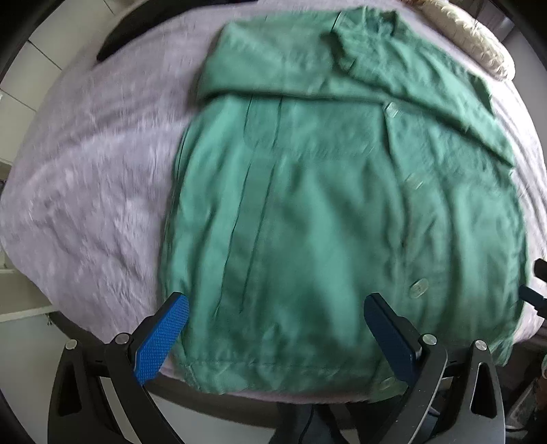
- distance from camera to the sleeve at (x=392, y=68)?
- 196 mm from the camera.
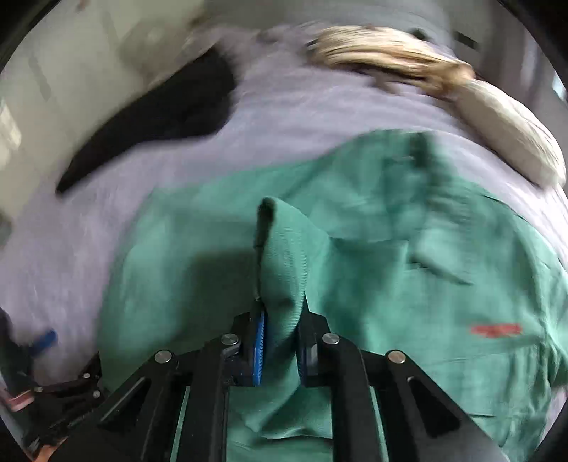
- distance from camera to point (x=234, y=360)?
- 70 mm from the camera.
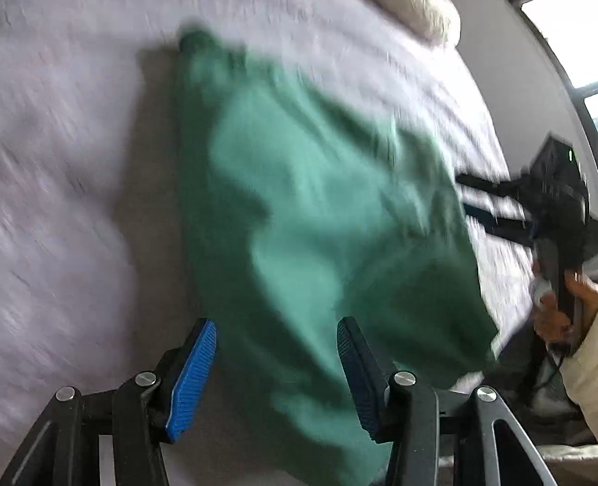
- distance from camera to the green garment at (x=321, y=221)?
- 189 mm from the camera.
